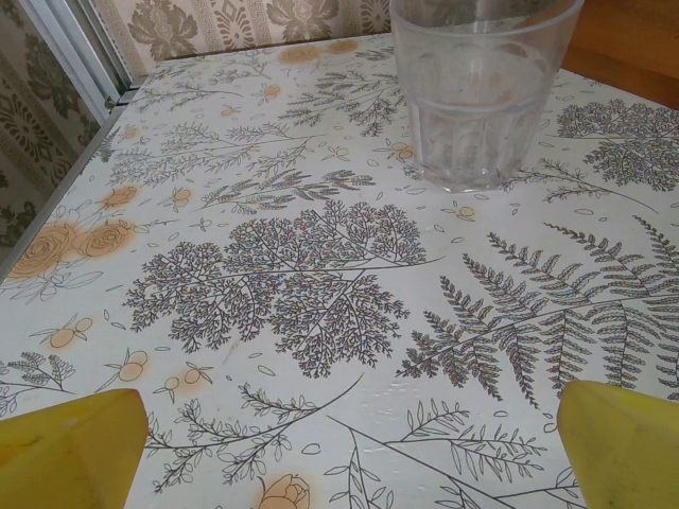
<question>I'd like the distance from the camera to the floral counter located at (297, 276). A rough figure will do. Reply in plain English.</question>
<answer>Around 21 cm.</answer>
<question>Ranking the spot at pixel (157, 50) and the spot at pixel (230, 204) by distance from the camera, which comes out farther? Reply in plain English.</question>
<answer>The spot at pixel (157, 50) is more distant.</answer>
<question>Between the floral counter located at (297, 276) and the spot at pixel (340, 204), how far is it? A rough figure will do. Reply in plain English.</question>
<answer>About 6 cm, straight-line.</answer>
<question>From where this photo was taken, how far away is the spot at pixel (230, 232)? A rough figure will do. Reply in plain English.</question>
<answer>Around 24 cm.</answer>
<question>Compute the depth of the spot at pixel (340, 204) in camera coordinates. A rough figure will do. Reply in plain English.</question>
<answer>I'd estimate 24 cm.</answer>
